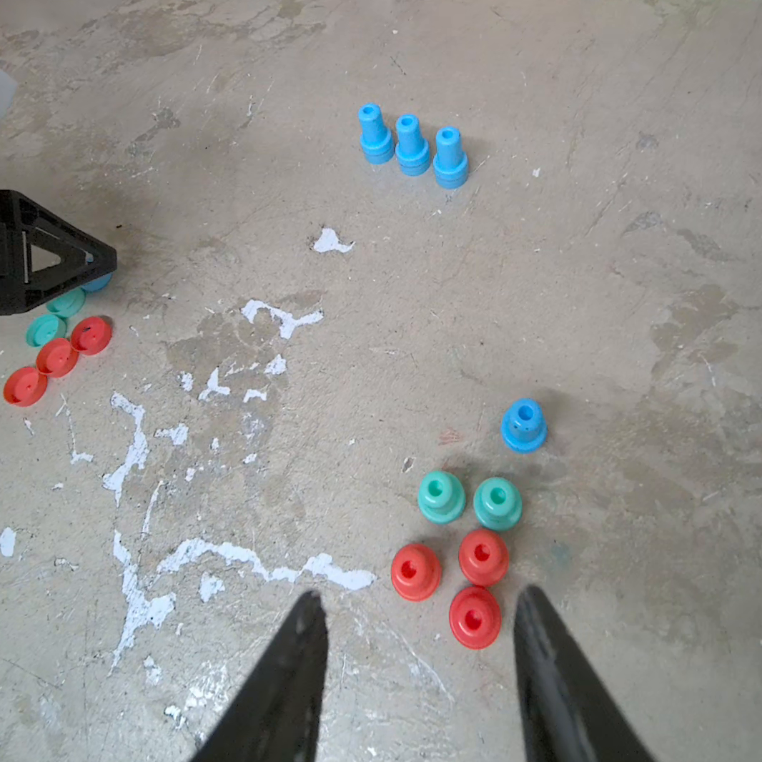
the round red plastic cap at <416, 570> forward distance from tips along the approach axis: 10cm
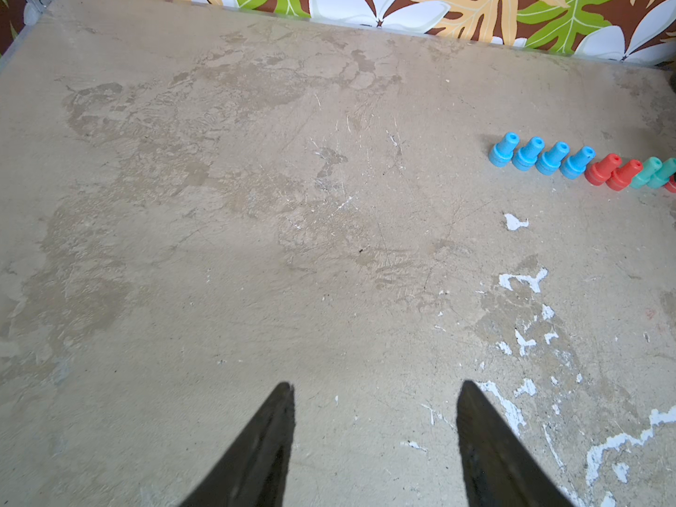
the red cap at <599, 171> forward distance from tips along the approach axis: 33cm
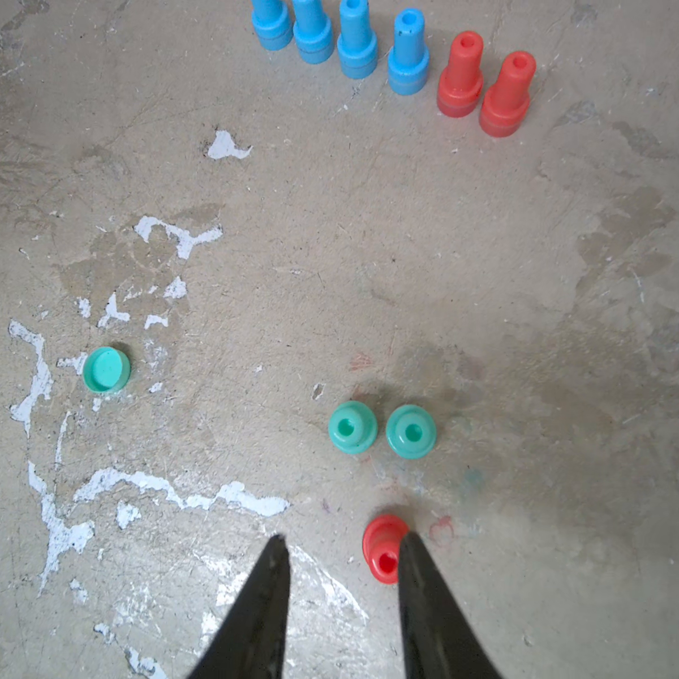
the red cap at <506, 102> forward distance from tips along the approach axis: 19cm
